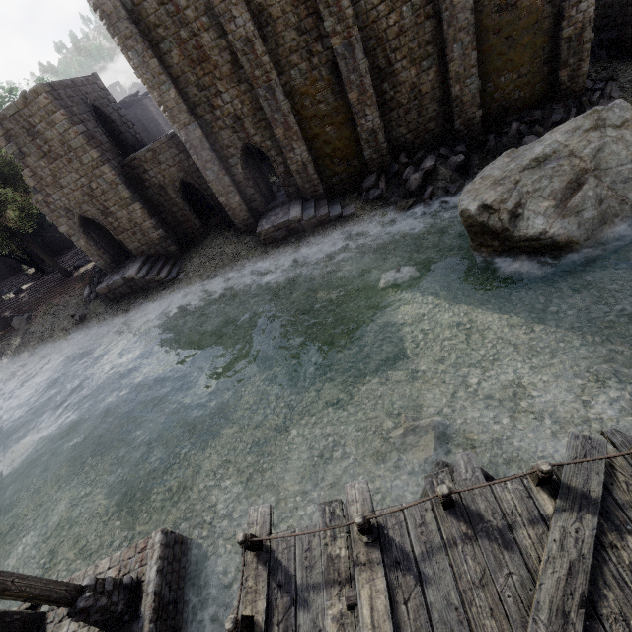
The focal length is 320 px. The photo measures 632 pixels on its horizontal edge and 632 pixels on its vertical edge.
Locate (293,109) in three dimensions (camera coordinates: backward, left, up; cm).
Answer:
(-1705, 120, 1116)

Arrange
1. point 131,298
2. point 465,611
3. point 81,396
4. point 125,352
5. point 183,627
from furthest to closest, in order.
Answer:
1. point 131,298
2. point 125,352
3. point 81,396
4. point 183,627
5. point 465,611

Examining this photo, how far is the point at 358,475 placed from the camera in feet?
29.3

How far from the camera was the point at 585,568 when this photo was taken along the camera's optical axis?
4289 mm

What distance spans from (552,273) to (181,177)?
67.4 ft

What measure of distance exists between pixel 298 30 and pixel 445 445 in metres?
18.7

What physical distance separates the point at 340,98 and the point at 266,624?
20.4 metres

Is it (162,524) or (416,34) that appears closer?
(162,524)

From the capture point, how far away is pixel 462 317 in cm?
1159

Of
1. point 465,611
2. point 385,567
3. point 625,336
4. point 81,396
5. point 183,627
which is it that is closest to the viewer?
point 465,611

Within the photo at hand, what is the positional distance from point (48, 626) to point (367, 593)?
8.48 metres

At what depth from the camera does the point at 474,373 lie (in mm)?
9883

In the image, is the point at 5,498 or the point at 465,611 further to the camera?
the point at 5,498

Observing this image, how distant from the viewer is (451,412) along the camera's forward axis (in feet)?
30.4

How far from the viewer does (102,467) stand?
13016mm

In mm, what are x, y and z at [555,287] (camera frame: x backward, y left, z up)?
(-11016, -8348, 981)

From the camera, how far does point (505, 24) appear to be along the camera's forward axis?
14812mm

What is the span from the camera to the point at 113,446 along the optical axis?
44.3 ft

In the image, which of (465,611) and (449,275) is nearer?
(465,611)

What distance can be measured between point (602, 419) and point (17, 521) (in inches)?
802

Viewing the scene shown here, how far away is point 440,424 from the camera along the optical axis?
895cm

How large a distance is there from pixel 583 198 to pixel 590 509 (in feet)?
34.9

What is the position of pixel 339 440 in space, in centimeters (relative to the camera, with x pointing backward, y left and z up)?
(-994, -73, -393)
